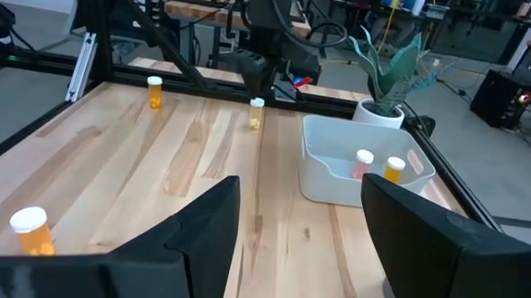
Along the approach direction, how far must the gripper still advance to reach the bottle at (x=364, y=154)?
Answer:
13.4 in.
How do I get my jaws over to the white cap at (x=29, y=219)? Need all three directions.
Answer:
Left 9.6 in, down 4.4 in, forward 5.5 in.
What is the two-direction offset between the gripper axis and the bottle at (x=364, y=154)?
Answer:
Right 4.9 in, down 5.3 in.
